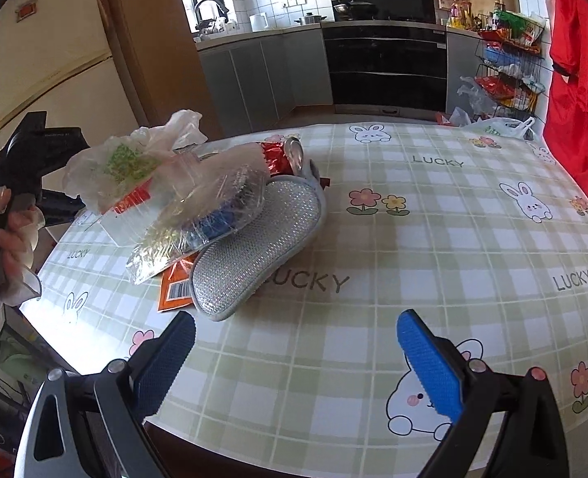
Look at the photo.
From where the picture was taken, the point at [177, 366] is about 9.1 cm away.
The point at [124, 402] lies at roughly 5.0 cm from the camera.
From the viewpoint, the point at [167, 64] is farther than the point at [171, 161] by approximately 49.8 cm.
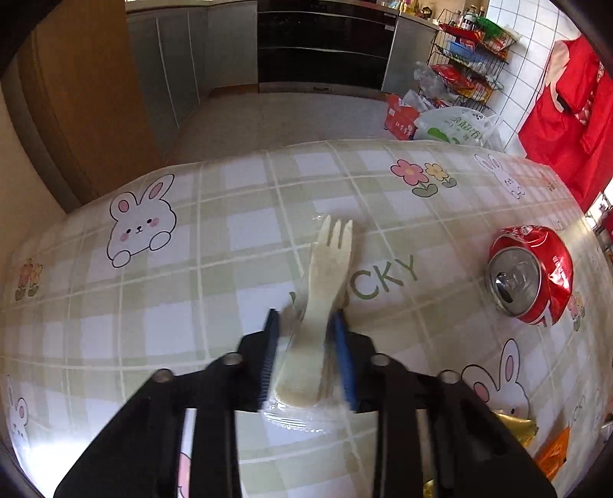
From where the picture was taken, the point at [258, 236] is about 15.8 cm away.
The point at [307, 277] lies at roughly 14.4 cm from the camera.
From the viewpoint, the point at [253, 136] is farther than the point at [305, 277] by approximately 92.1 cm.
